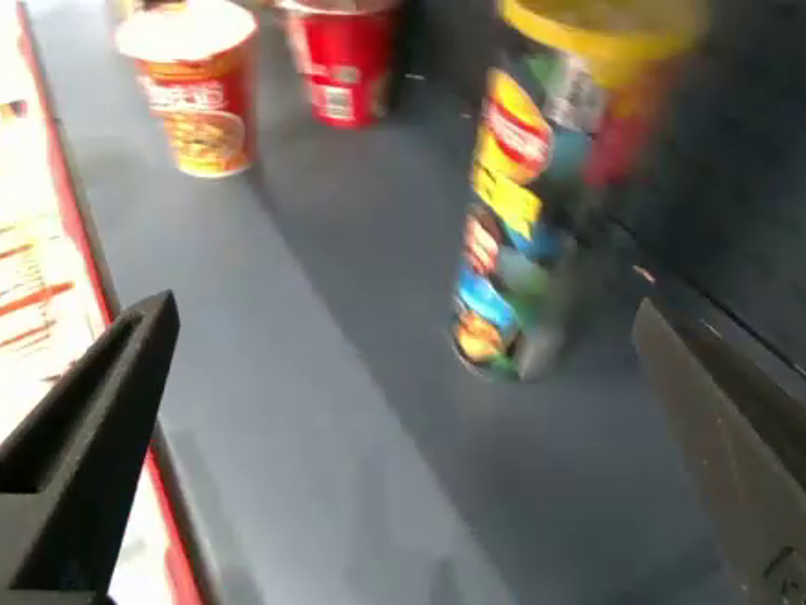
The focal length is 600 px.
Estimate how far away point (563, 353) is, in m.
0.37
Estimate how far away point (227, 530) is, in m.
0.30
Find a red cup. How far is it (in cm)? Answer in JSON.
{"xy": [340, 28], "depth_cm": 47.7}
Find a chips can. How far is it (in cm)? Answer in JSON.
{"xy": [183, 39], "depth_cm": 43.1}
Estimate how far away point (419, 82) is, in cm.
56.1
